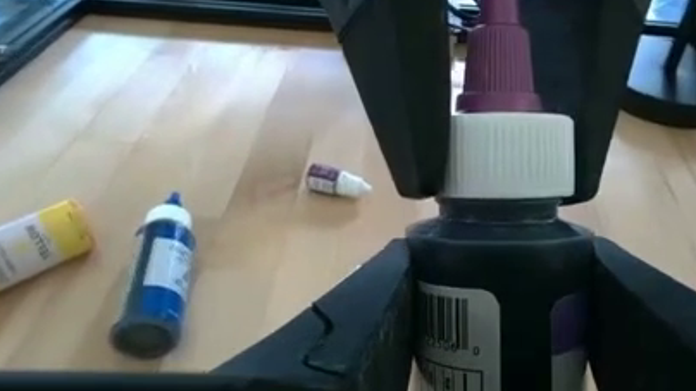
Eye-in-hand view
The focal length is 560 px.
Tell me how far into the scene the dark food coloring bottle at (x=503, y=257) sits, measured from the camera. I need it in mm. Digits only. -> 88
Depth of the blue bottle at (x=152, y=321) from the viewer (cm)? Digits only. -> 29.1
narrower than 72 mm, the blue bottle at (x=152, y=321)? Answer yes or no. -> Yes.
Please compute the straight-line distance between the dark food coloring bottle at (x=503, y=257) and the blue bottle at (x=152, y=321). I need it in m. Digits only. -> 0.266
